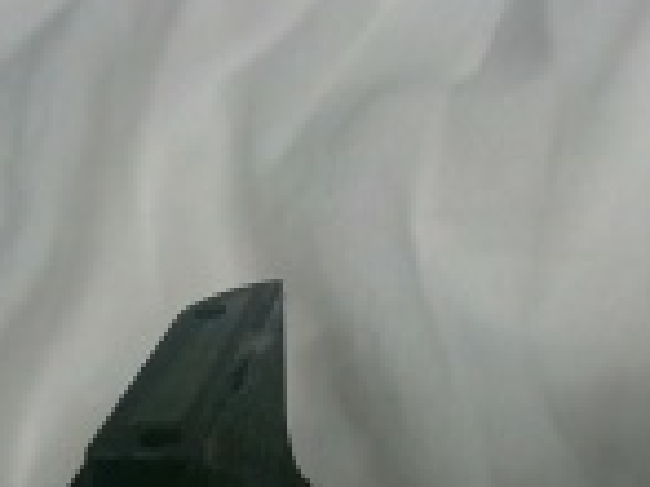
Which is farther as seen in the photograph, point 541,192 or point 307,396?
point 541,192

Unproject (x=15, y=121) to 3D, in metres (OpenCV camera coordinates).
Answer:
(-0.053, -0.020, 0.173)

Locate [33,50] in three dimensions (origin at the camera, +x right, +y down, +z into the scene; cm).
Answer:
(-5.3, -3.5, 18.5)

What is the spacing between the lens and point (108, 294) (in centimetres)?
14.2

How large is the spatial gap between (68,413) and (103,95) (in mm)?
68

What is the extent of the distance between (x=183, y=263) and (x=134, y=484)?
0.07 meters

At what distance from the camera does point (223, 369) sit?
8.6 cm

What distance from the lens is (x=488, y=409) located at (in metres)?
0.12

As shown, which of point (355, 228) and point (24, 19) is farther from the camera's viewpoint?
point (24, 19)

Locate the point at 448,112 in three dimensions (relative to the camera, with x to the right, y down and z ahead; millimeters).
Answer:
(21, -22, 163)

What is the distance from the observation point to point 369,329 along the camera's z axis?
5.05 inches

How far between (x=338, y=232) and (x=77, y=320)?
0.04 meters

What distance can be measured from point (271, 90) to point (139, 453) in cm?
10.9

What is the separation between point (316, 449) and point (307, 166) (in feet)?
0.18

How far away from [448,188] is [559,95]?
0.099ft

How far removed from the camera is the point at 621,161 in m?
0.15

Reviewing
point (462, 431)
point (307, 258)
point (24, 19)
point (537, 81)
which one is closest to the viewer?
point (462, 431)

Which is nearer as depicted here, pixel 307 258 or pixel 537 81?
pixel 307 258

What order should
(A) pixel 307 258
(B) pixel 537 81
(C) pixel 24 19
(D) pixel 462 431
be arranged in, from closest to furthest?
(D) pixel 462 431 → (A) pixel 307 258 → (B) pixel 537 81 → (C) pixel 24 19

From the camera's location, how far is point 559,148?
0.506 feet

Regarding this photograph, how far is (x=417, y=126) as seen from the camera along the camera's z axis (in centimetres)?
16.0

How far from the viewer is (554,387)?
0.12 m

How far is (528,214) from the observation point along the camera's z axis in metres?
0.14
